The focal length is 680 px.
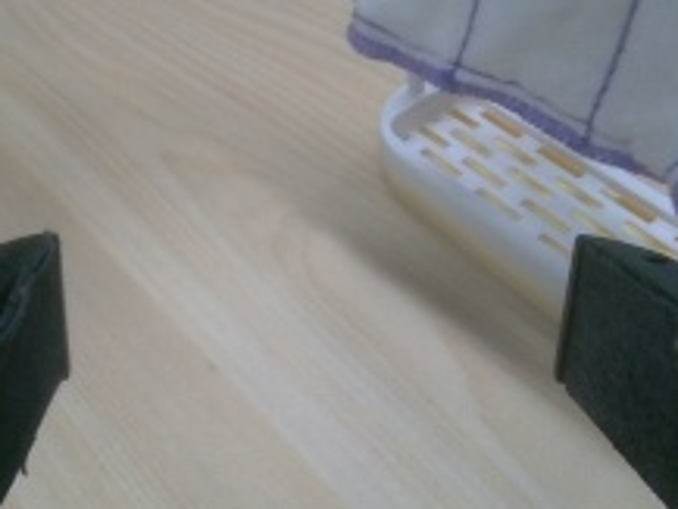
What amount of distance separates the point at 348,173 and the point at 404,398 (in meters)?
0.112

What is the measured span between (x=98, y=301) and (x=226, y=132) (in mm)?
109

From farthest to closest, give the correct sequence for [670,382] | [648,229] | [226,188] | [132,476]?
1. [226,188]
2. [648,229]
3. [132,476]
4. [670,382]

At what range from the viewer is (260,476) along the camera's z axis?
0.746ft

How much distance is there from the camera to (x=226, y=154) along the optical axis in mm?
323

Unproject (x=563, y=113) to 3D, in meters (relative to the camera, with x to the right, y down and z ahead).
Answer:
(0.062, -0.040, 0.199)

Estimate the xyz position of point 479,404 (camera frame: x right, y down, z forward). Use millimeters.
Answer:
(47, 51, 243)

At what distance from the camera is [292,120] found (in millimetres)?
336

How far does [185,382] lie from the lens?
249 millimetres

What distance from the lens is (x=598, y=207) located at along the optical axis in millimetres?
280

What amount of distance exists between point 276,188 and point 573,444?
0.156 m

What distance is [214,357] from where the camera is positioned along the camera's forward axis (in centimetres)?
25.6

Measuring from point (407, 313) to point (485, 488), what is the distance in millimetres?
68

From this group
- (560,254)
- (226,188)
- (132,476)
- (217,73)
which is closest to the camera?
(132,476)

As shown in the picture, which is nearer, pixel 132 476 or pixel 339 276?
pixel 132 476

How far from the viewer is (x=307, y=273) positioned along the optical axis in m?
0.278

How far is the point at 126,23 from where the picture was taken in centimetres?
39.5

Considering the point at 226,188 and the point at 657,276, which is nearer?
the point at 657,276

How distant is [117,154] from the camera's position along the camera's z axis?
0.325 meters

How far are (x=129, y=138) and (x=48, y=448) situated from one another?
0.527ft

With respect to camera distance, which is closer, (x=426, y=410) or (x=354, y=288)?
(x=426, y=410)

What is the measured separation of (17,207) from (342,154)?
15.6 cm

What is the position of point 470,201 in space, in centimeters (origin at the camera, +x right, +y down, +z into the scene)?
(4.9, -2.0, 26.6)
